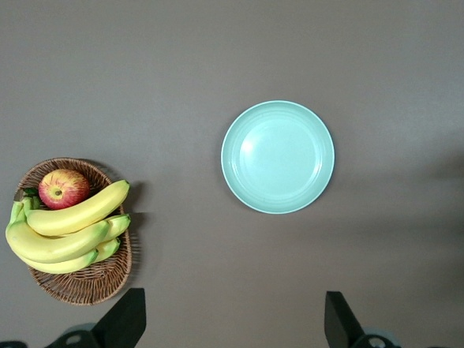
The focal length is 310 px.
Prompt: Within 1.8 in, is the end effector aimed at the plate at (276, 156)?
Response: no

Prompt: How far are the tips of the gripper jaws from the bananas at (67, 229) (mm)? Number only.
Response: 450

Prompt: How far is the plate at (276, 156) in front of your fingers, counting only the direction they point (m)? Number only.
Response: 0.401

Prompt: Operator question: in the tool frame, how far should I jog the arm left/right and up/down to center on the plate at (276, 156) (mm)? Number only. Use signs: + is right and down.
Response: (49, -93)

